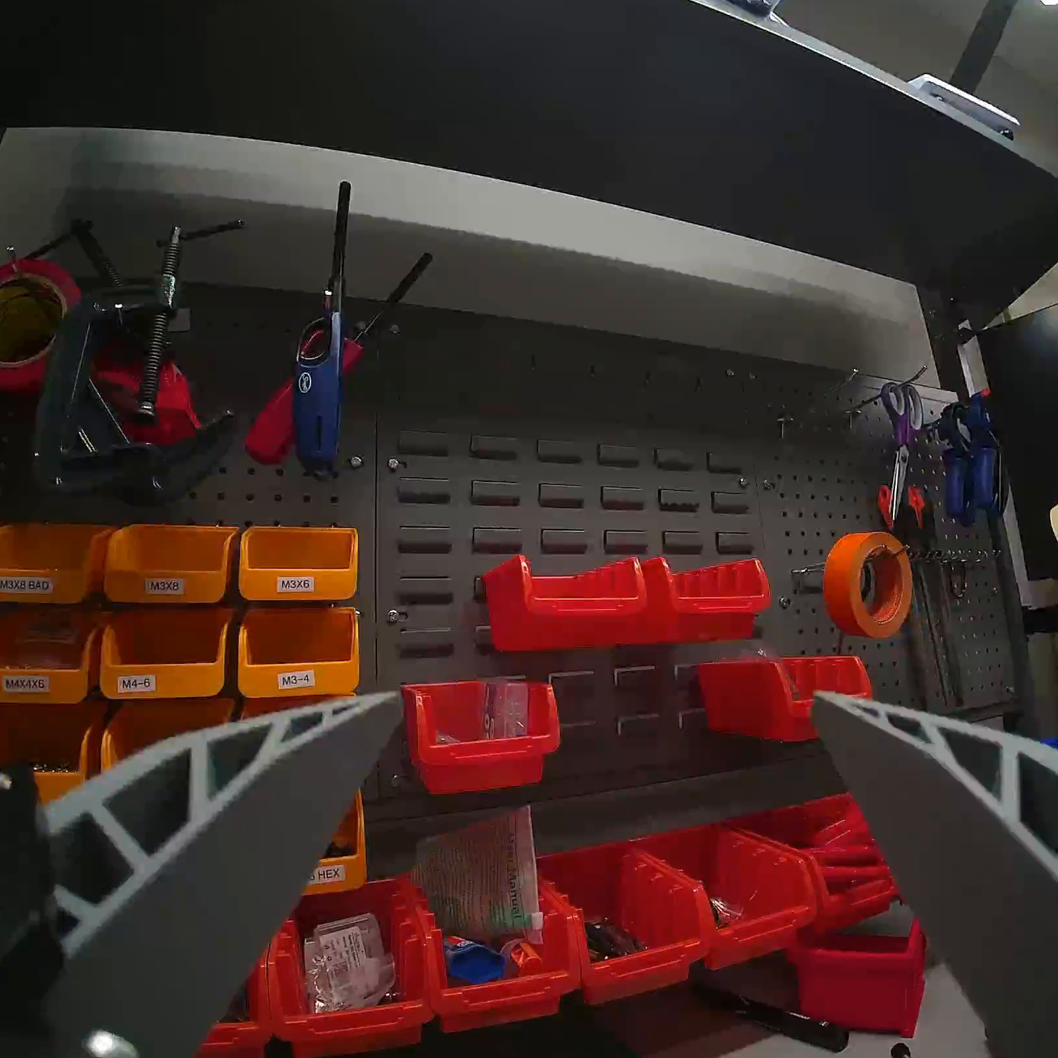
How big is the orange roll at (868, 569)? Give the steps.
Physical size: about 11.5 cm
Edges: (868, 532), (868, 638)
Size in pixels = 638 - 532 = 106 px
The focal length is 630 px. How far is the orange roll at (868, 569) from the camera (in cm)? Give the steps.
Distance = focal length * physical size / size in pixels = 630 * 11.5 / 106 = 68.3 cm
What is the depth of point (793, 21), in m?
1.104
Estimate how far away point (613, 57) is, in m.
0.573
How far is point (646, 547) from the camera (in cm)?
72.1
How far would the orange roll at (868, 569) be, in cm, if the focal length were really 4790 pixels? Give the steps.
Distance = focal length * physical size / size in pixels = 4790 * 11.5 / 106 = 519.7 cm
